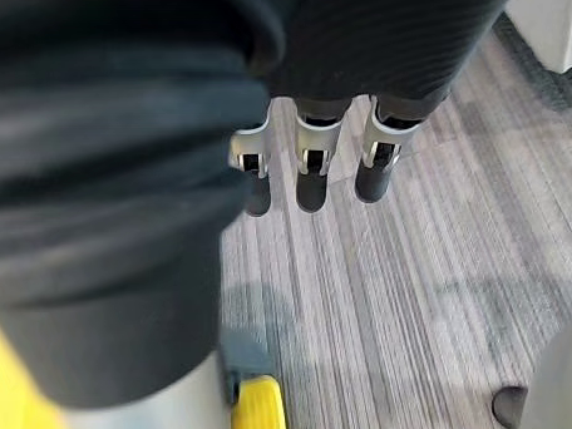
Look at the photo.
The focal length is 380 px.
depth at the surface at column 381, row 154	0.15 meters
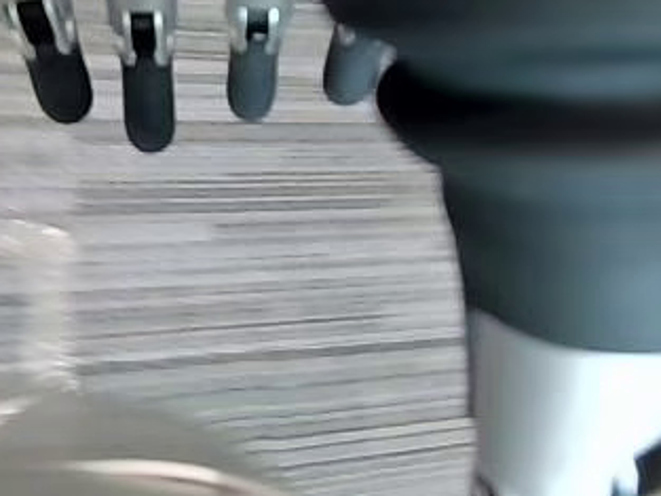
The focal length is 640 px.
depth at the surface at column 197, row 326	0.59 meters
